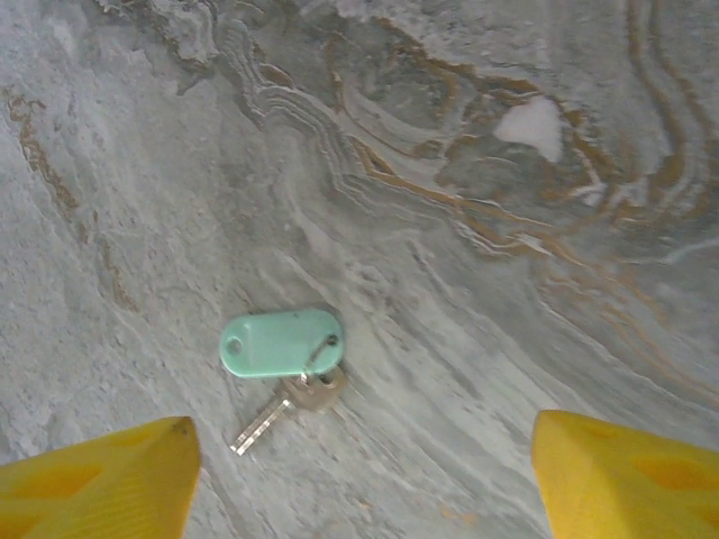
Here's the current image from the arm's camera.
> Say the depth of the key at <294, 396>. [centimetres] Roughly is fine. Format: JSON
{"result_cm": 16}
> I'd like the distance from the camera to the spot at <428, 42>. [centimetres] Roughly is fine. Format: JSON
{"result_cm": 15}
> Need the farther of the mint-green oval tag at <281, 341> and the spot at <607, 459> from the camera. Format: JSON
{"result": "mint-green oval tag at <281, 341>"}
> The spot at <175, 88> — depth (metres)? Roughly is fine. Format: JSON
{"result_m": 0.18}
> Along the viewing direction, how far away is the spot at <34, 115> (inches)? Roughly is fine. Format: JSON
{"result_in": 8}
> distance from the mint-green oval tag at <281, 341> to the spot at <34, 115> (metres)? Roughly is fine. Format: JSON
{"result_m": 0.16}
